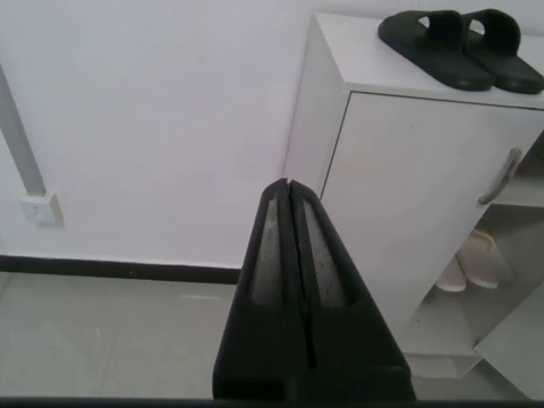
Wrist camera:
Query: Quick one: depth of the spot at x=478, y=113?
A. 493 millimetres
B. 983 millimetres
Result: A. 493 millimetres
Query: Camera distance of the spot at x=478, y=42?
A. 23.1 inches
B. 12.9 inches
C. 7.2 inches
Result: A. 23.1 inches
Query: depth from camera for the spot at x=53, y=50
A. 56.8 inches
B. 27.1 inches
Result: B. 27.1 inches
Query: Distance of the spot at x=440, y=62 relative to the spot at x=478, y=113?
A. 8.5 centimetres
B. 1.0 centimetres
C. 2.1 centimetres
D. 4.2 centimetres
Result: A. 8.5 centimetres
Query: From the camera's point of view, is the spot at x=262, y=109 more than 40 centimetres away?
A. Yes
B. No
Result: A. Yes
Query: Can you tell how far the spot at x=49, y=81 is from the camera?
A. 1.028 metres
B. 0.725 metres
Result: B. 0.725 metres
